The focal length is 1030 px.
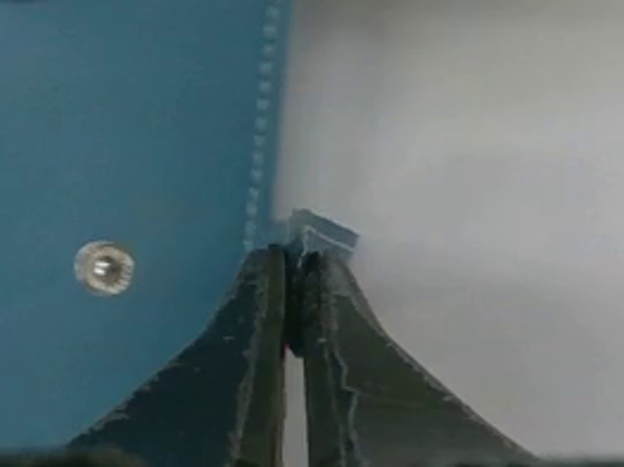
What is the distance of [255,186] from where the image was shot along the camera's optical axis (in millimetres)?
167

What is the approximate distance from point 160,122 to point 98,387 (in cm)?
4.3

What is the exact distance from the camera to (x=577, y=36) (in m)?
0.191

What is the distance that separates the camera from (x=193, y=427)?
0.085 metres

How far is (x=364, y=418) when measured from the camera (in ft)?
0.283

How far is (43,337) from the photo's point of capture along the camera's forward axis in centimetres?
16.3

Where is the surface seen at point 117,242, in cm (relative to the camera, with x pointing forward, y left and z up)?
(16.4, 3.1, -0.1)

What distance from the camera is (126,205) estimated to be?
0.163 meters

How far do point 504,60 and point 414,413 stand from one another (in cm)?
11.5

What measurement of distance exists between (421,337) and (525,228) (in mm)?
29

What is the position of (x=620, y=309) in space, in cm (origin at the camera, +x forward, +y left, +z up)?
(20.4, -6.1, -1.5)

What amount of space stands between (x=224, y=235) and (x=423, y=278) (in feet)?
0.149

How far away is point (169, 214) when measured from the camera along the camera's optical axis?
0.541ft

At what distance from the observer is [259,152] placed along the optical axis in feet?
0.547

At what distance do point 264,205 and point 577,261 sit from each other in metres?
0.068

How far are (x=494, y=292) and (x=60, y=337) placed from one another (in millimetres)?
82

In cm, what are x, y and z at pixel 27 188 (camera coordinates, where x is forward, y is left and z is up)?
(16.0, 4.4, 0.7)

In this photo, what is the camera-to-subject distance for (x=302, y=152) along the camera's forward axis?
0.185 meters
